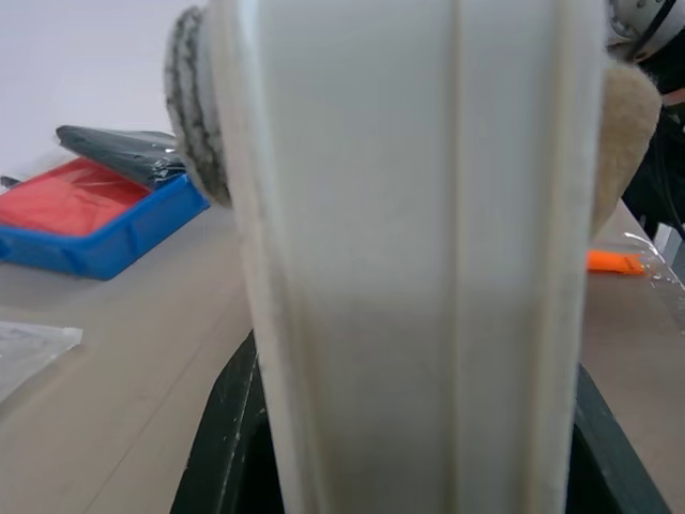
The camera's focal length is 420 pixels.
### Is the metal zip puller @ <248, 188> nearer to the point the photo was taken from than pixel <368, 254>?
metal zip puller not found

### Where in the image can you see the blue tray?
<108, 241>

